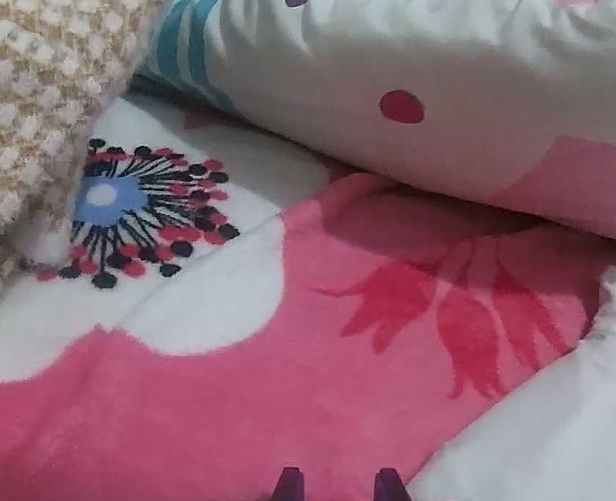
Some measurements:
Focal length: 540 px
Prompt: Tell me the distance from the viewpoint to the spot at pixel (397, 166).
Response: around 29.4 cm

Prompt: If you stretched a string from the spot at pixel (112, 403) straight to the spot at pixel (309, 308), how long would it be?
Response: around 9.9 cm

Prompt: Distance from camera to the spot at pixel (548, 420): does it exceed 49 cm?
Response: no

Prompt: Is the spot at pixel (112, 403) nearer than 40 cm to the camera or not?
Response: yes

